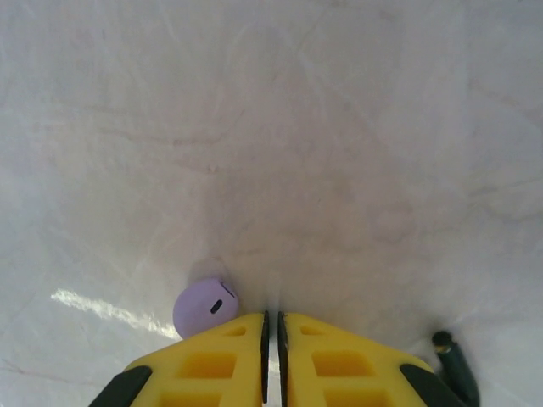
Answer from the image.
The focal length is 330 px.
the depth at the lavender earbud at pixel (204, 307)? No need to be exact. Roughly 9 cm.
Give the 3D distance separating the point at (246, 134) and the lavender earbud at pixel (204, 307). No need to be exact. Roughly 5 cm.
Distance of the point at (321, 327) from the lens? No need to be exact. Roughly 8 cm.
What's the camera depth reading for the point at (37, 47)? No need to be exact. Roughly 7 cm.
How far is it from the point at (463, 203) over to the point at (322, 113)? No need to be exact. Roughly 4 cm.
